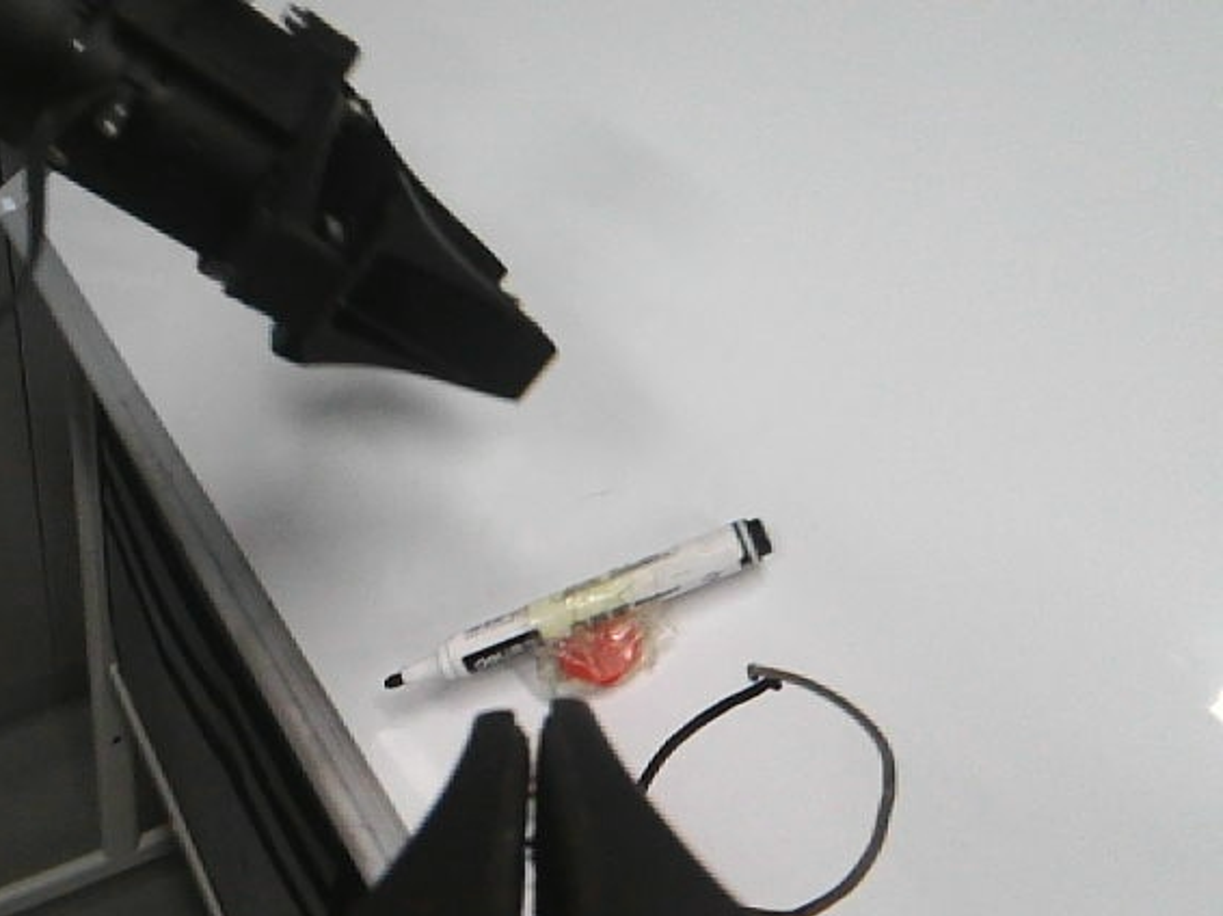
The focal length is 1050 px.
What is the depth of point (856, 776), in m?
0.312
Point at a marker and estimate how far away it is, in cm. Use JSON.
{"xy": [696, 562], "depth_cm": 33.9}
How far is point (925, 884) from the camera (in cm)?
29.3
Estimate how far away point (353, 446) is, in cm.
44.7
